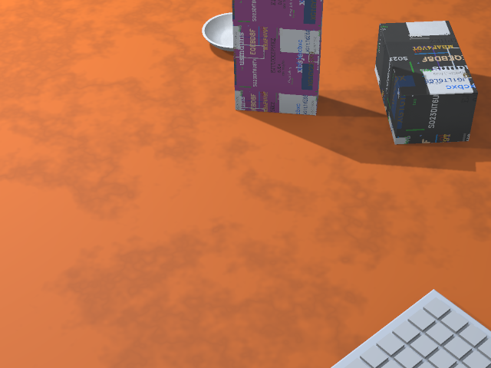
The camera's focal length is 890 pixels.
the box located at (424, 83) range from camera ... 90.3 cm
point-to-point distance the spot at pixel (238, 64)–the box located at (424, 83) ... 19.3 cm
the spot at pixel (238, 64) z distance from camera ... 93.9 cm
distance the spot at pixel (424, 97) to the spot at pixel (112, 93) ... 34.8 cm
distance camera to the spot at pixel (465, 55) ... 105.1 cm
